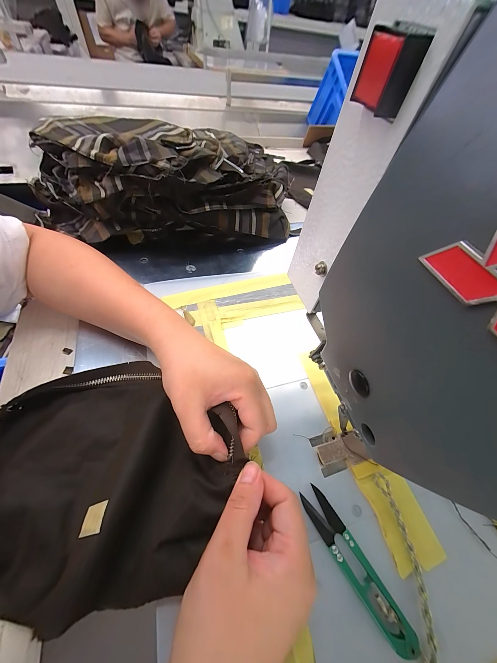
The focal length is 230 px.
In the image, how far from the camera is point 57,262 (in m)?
0.23

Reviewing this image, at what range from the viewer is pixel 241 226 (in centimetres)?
36.7

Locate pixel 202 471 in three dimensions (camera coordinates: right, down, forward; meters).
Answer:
(-0.035, 0.107, 0.177)

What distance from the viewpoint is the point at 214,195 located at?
31.9 centimetres

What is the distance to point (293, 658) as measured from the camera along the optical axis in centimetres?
15.2

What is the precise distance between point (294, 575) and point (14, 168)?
3.567 feet

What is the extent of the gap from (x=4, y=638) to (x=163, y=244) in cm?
41.2

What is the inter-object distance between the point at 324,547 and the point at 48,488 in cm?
22.3

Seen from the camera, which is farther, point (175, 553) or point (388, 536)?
point (388, 536)

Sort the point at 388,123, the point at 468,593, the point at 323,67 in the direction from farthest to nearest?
the point at 323,67, the point at 468,593, the point at 388,123

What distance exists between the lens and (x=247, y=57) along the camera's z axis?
3.670ft

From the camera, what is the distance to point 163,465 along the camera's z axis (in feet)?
0.62

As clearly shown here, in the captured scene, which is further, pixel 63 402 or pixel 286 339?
pixel 286 339

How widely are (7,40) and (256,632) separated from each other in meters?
2.21

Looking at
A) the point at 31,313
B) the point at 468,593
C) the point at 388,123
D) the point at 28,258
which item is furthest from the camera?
the point at 31,313

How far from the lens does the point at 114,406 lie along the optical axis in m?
0.22

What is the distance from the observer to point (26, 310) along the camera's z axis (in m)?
0.28

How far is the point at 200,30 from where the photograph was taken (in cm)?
148.3

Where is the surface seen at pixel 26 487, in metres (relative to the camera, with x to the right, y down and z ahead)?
(-0.172, 0.121, 0.179)

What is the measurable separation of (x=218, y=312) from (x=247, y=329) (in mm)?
43

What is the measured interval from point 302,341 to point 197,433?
0.17 m

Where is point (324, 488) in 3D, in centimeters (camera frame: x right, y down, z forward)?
(6.8, 14.1, 20.8)
